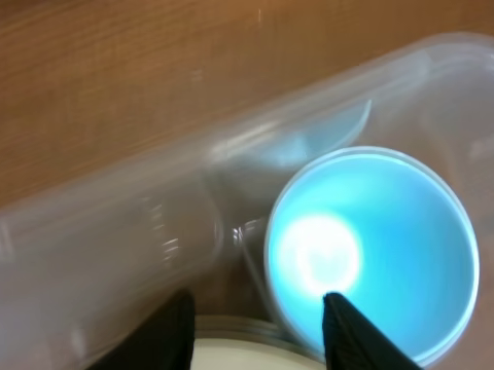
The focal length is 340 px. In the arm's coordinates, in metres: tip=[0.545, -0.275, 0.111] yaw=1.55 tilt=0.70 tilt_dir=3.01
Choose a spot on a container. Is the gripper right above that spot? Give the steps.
Container: pixel (56, 270)
Going straight down, the gripper lands at: (243, 285)
Error right in the picture ≈ -0.112 m
Error up in the picture ≈ 0.008 m
Picture right, in the arm's axes = (cos(yaw), sin(yaw)) = (cos(1.55), sin(1.55)) = (0.021, 1.000)
Picture up, in the arm's axes = (-sin(yaw), cos(yaw)) = (-1.000, 0.021)
Move = error right × picture right + error up × picture up = -0.112 × (0.021, 1.000) + 0.008 × (-1.000, 0.021) = (-0.010, -0.112) m
New position = tip + move = (0.545, -0.275) + (-0.010, -0.112) = (0.535, -0.387) m
Distance to move = √((-0.010)² + (-0.112)²) = 0.112 m
Lined up (within 0.02 m)? 0.112 ≥ 0.02, so no
